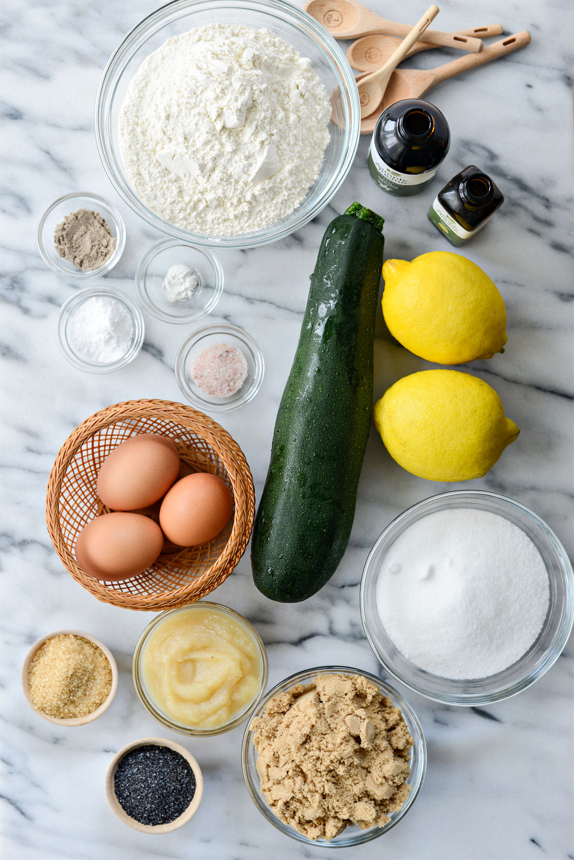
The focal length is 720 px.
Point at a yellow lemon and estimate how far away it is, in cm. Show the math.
Location: (443, 424)
Edges: (374, 410), (515, 438)
Span in pixels = sqrt((515 - 374)^2 + (438 - 410)^2) = 144 px
Actual span: about 8.7 cm
Distance = focal length * actual span / span in pixels = 720 * 8.7 / 144 = 43.5 cm
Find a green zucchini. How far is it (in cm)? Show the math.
Location: (324, 416)
Edges: (286, 602), (361, 206)
Span in pixels = sqrt((361 - 286)^2 + (602 - 206)^2) = 403 px
Actual span: about 25.5 cm
Distance = focal length * actual span / span in pixels = 720 * 25.5 / 403 = 45.6 cm
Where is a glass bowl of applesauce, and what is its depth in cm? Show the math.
Location: (201, 669)
Edges: (132, 672), (266, 664)
Span in pixels = sqrt((266 - 132)^2 + (672 - 664)^2) = 134 px
Actual span: about 8.9 cm
Distance = focal length * actual span / span in pixels = 720 * 8.9 / 134 = 47.8 cm
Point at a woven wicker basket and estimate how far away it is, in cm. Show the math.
Location: (87, 503)
Edges: (95, 413), (207, 592)
Span in pixels = sqrt((207 - 95)^2 + (592 - 413)^2) = 211 px
Actual span: about 13.5 cm
Distance = focal length * actual span / span in pixels = 720 * 13.5 / 211 = 46.1 cm
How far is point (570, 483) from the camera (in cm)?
50.3
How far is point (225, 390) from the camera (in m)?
0.490
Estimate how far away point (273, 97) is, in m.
0.435
